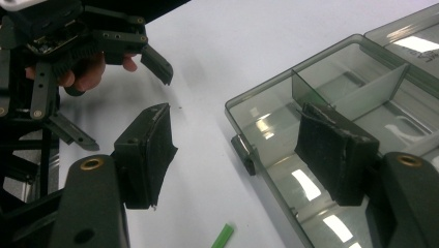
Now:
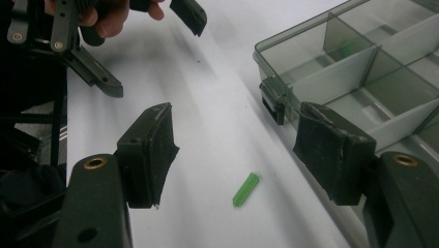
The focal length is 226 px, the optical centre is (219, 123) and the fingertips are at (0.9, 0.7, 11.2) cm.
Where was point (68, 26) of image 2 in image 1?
[46, 94]
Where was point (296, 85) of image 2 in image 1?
[259, 146]
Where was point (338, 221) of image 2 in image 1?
out of view
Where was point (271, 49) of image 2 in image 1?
[239, 105]
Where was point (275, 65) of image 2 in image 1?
[242, 124]
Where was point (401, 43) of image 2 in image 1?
[354, 101]
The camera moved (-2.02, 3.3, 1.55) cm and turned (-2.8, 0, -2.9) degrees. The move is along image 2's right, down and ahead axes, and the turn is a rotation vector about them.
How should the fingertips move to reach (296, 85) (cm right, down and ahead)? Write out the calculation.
Same point in image 1: (259, 146)
Lens distortion: small
Without the rotation = (259, 146) rotated by (2.8, 0, 2.9) degrees = (258, 137)
Disparity in y = 137 - 85 = 52 px
Pixels from centre = 137 - 123 = 14 px
Depth = (focal length · move down - pixels from centre · move ahead) / disparity = (226 · 3.3 - 14 · 1.55) / 52 = (745.8 - 21.7) / 52 = 724.1 / 52 = 13.9 cm
Right of the camera = (x - centre x) · depth / focal length = (296 - 219) · 13.9 / 226 = 4.7 cm
Down from the camera = (y - centre y) · depth / focal length = (85 - 123) · 13.9 / 226 = -2.3 cm
From the fingertips = (right, down, depth) - fingertips = (4.7, -2.3, 13.9) - (0.9, 0.7, 11.2) = (3.8, -3.0, 2.7) cm
Would closing now pinch that exact spot? no
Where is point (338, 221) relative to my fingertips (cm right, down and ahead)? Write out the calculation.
Same point in image 1: out of view, so can't triangulate
Depth by eye ≈ 13.2 cm
Right of the camera = (x - centre x) · depth / focal length = (338 - 219) · 13.2 / 226 = 7.0 cm
Down from the camera = (y - centre y) · depth / focal length = (221 - 123) · 13.2 / 226 = 5.7 cm
From the fingertips = (right, down, depth) - fingertips = (7.0, 5.7, 13.2) - (0.9, 0.7, 11.2) = (6.1, 5.0, 2.0) cm
Would closing now pinch that exact spot? no
